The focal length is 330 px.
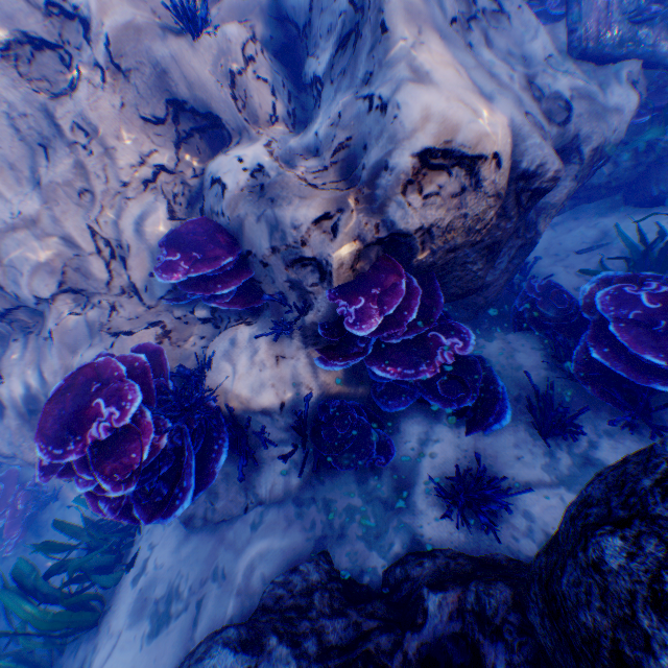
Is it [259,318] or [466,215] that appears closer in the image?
[466,215]

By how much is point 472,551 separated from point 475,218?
2817 millimetres

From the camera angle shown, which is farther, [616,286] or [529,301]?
[529,301]

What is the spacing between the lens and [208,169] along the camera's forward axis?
12.3 feet

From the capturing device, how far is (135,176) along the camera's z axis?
3.94 m

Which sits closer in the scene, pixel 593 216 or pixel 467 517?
pixel 467 517

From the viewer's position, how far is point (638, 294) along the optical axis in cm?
303

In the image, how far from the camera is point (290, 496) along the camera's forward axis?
11.0ft

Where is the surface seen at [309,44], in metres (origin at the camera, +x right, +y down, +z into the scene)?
(-0.31, -3.67, 4.23)

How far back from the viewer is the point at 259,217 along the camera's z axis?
3.14m

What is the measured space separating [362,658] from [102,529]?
4926 mm

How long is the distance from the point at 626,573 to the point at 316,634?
1940mm

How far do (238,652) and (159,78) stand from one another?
526 cm

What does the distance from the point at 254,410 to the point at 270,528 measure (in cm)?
111

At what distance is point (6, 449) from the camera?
18.9 feet

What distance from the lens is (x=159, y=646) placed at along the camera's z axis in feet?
9.72

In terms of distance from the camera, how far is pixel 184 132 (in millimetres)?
4090

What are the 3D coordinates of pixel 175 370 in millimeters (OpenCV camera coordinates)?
(-1869, 426, 3947)

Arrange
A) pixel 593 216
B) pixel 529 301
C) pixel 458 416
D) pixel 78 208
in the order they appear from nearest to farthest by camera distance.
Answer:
pixel 458 416, pixel 78 208, pixel 529 301, pixel 593 216

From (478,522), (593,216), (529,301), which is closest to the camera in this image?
(478,522)

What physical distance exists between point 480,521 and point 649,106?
595 cm

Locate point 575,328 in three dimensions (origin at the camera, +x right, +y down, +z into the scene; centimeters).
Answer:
(292, -7, 404)

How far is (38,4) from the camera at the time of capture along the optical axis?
347cm
